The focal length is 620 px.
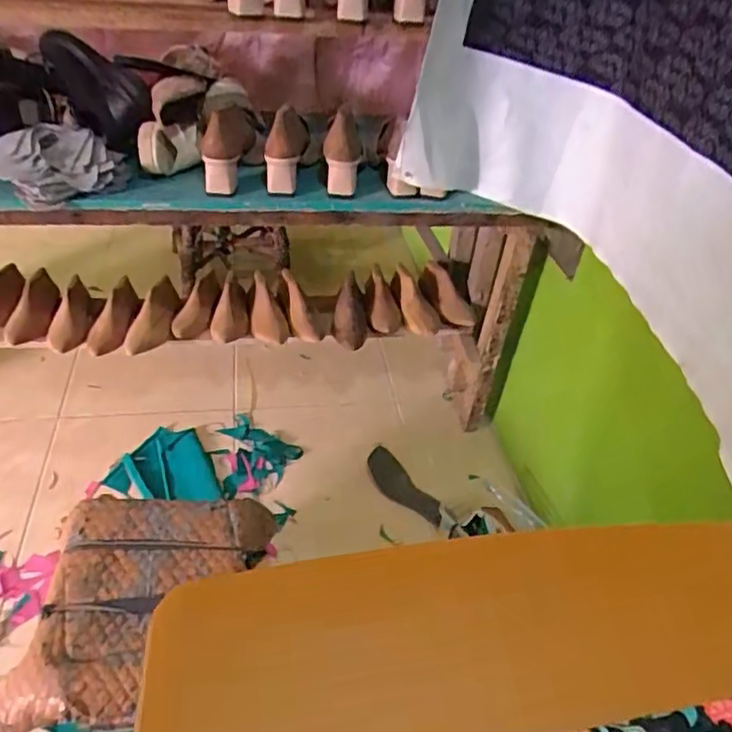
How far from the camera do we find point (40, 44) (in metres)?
1.12

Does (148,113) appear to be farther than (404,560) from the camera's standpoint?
Yes

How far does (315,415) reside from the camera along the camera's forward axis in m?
1.56

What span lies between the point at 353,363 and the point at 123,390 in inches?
22.39

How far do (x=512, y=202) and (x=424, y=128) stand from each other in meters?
0.21

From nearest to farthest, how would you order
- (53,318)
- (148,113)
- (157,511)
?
(157,511) < (148,113) < (53,318)

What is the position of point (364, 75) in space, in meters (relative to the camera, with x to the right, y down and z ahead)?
(-0.003, -0.595, 1.273)

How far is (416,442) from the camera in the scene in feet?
5.06

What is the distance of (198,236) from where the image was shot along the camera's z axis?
1659 millimetres

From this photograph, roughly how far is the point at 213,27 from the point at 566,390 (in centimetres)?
90.9

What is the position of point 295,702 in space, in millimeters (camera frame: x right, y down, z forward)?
(-46, 221, 410)

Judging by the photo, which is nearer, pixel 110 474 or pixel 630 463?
pixel 630 463

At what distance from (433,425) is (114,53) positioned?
3.371 ft

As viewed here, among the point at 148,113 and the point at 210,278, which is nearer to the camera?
the point at 148,113

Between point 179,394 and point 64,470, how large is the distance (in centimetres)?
30.7

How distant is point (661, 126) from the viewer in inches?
31.64

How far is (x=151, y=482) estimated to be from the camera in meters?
1.35

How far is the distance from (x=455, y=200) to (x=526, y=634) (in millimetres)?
804

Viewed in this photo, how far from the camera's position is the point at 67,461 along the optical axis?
135.5 cm

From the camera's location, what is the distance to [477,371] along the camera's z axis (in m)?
1.37

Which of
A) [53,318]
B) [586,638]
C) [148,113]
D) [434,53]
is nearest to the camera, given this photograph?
[586,638]

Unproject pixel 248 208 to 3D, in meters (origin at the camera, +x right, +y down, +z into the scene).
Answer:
(-0.195, -0.262, 1.033)

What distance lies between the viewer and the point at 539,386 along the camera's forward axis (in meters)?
1.30
